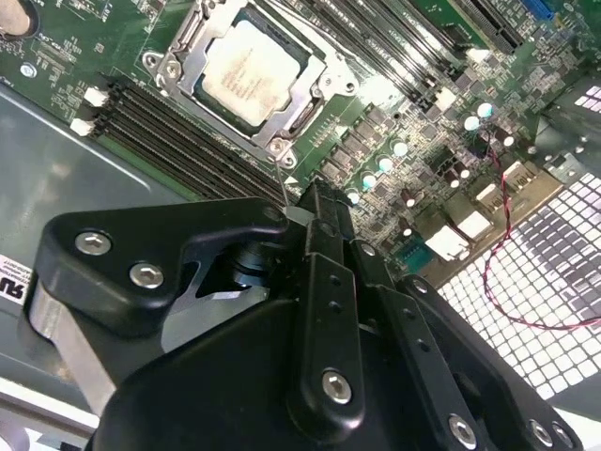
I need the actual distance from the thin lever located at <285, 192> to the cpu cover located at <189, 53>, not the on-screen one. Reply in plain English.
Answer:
The distance is about 3.7 inches.
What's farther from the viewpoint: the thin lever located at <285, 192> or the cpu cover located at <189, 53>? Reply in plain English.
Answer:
Farther: the thin lever
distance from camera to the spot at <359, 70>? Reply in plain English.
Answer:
Around 7.9 inches.
